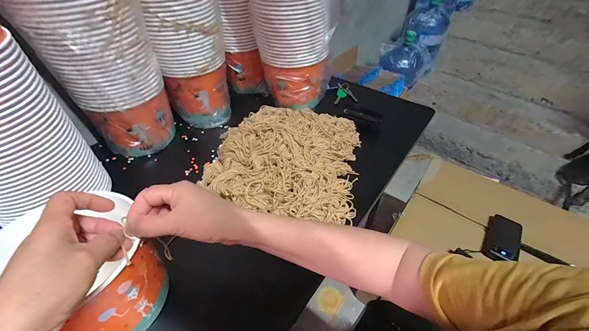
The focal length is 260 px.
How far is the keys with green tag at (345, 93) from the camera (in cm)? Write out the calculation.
Opposite edges: (334, 101), (358, 101)
Actual size ≈ 6.6 cm
Size in the image = 358 − 334 = 24 px
Distance = focal length × actual size / size in the image = 260 × 6.6 / 24 = 71.5 cm
